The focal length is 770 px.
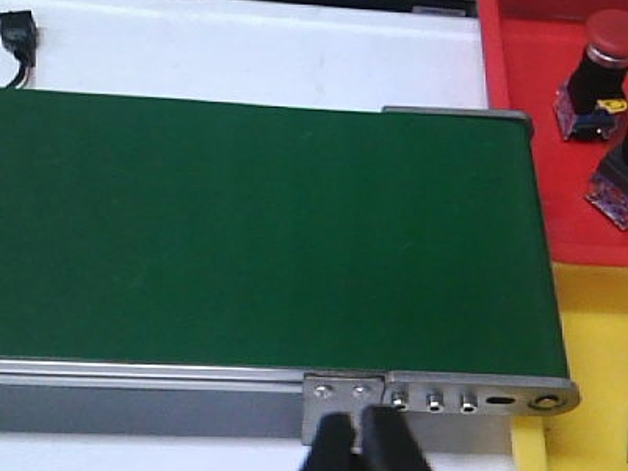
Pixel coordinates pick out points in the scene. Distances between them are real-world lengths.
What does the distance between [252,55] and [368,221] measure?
216 mm

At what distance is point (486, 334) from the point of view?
319 mm

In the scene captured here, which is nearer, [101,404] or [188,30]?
[101,404]

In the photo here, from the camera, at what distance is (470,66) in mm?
525

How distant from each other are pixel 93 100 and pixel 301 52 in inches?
7.02

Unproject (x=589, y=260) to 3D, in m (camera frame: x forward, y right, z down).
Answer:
(0.389, 0.141, 0.013)

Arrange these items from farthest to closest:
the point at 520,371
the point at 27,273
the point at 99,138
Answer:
1. the point at 99,138
2. the point at 27,273
3. the point at 520,371

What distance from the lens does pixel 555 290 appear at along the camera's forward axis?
0.337 metres

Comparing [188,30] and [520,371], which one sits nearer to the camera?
[520,371]

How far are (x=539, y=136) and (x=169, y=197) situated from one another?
24.8 cm

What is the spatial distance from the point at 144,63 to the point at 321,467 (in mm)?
458

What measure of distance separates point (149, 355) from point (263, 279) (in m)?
0.057

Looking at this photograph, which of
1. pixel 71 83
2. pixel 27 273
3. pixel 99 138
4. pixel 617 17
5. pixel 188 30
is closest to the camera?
pixel 27 273

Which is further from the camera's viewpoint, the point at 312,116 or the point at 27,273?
the point at 312,116

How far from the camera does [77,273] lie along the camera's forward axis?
0.333 metres

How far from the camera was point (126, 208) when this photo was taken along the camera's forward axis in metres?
0.354

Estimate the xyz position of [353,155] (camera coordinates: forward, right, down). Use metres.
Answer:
(0.377, 0.019, -0.039)

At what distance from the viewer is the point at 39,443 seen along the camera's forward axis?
361 mm

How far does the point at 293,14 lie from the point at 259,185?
22.9 cm

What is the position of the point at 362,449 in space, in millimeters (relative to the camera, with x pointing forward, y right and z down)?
(98, 6, 28)

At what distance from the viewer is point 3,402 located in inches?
13.19

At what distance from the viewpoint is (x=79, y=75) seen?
0.506m

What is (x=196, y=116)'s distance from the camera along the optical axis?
38.8 cm
